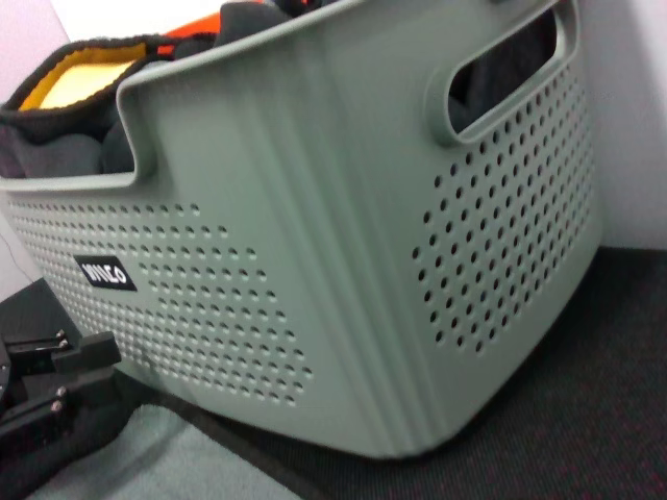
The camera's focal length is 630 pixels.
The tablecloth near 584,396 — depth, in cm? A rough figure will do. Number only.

35

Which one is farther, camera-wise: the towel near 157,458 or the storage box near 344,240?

towel

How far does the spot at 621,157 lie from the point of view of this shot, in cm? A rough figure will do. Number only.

44

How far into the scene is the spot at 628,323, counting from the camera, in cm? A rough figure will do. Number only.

38

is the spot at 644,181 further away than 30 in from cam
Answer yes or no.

No

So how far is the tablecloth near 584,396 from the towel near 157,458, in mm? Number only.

269

